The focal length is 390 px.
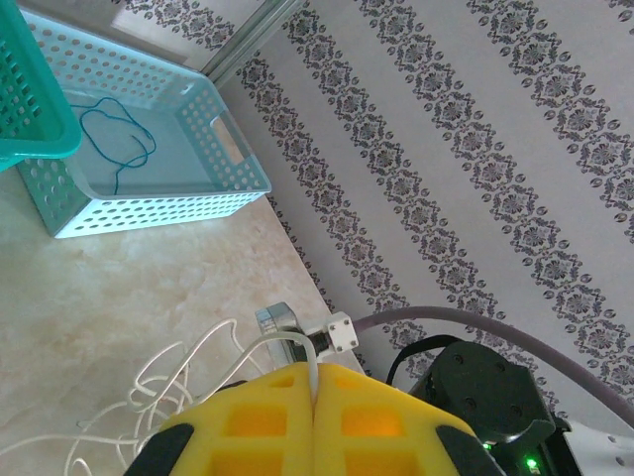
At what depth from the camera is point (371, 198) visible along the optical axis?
714 mm

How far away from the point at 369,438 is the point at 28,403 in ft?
1.04

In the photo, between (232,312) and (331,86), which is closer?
(232,312)

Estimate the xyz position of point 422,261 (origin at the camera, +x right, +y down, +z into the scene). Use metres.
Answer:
(0.197, 0.035, 0.685)

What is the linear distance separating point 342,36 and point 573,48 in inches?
14.36

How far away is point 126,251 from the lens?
414 mm

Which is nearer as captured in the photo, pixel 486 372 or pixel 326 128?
pixel 486 372

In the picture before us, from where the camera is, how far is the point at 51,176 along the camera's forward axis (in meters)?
0.34

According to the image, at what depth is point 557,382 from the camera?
0.61 metres

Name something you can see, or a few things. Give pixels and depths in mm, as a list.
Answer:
- table [74, 307]: 341 mm

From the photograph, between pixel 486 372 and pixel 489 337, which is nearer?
pixel 486 372

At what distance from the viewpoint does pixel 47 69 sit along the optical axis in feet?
1.02

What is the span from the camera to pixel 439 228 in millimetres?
666

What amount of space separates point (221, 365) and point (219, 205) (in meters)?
0.20

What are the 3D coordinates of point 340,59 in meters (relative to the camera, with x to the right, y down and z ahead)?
(0.055, -0.333, 0.709)

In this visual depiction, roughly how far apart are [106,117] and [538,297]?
675 millimetres

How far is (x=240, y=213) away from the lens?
24.53 inches

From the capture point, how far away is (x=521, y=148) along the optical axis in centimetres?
59.6
